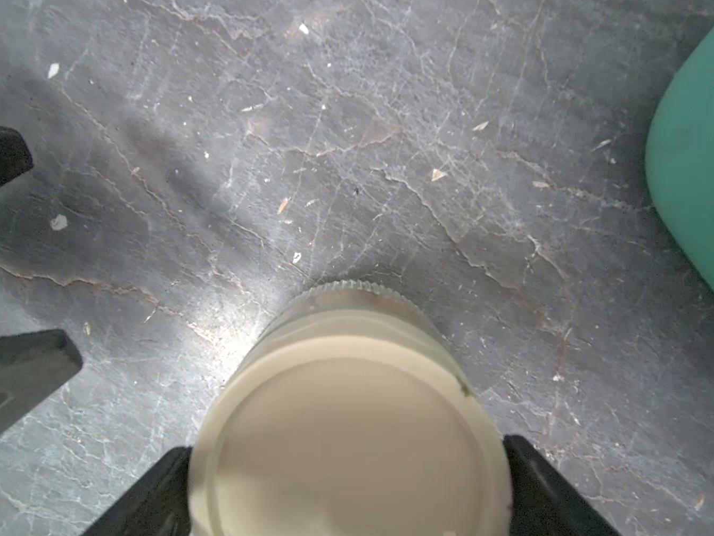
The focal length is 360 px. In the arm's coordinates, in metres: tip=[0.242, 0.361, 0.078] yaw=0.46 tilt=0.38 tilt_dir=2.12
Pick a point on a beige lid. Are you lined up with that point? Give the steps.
Beige lid: pixel (353, 498)
Spot straight below the gripper: (342, 475)
Offset right in the picture ≈ 0.003 m
Offset up in the picture ≈ 0.002 m
Picture right, in the arm's axes = (cos(yaw), sin(yaw)) = (cos(0.46), sin(0.46)) = (0.896, 0.444)
Picture up, in the arm's axes = (-sin(yaw), cos(yaw)) = (-0.444, 0.896)
Move = offset right × picture right + offset up × picture up = 0.003 × (0.896, 0.444) + 0.002 × (-0.444, 0.896) = (0.002, 0.003) m
New position = tip + move = (0.242, 0.361) + (0.002, 0.003) = (0.244, 0.364) m
Distance to move = √(0.002² + 0.003²) = 0.004 m
Lined up (within 0.02 m)? 0.004 < 0.02, so yes
